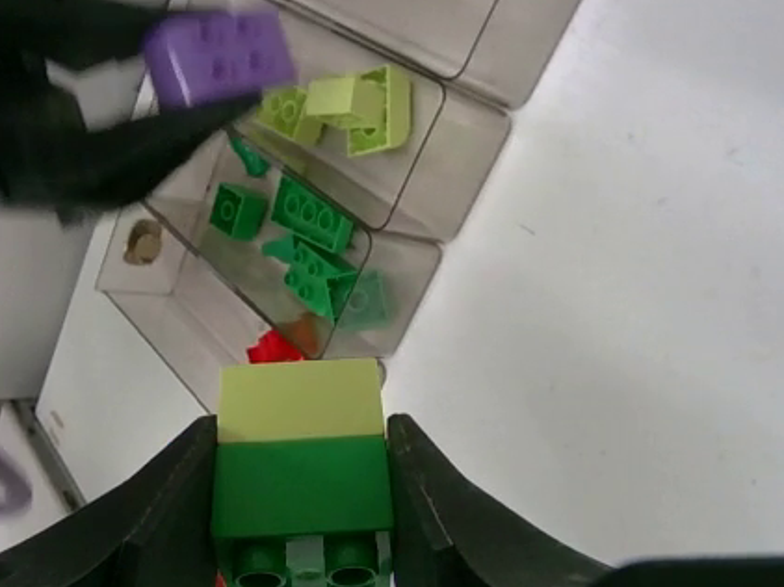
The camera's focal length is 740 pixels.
Does the bright green brick at pixel column 238, row 210 have to move farther from or closer to the camera to get to the purple brick at pixel column 205, row 56?
A) farther
B) closer
B)
Is the purple brick at pixel column 205, row 56 less than 20mm wide?
A) No
B) Yes
A)
Is the purple brick at pixel column 205, row 56 down or up from the bright green brick at pixel column 238, row 210, going by the image?
A) up
B) down
A)
